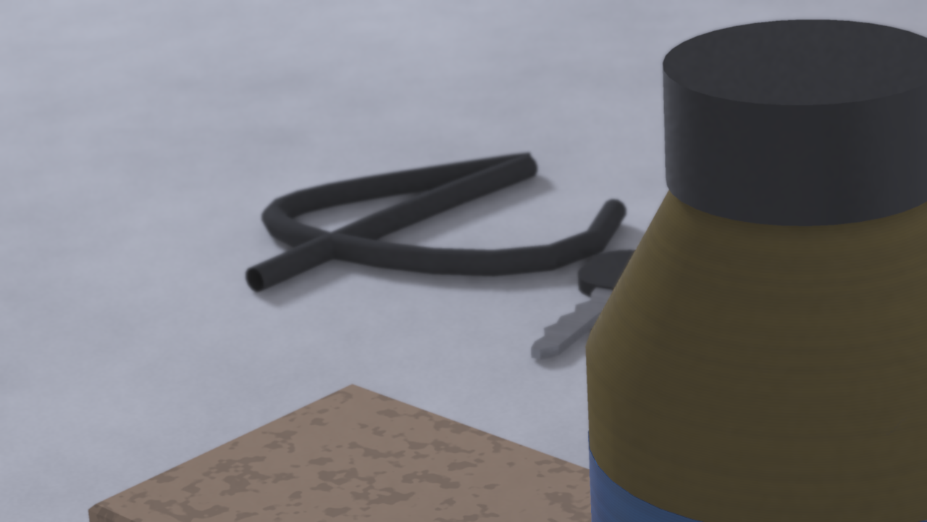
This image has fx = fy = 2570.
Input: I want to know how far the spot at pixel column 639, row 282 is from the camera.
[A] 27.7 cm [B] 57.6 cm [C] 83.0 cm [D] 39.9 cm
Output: A
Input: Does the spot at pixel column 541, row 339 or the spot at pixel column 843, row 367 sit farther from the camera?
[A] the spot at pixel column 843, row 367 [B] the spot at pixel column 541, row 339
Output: B
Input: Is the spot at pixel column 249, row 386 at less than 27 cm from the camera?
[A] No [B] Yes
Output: A
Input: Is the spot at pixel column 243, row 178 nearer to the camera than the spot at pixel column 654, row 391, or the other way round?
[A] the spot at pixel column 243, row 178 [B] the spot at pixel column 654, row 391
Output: B
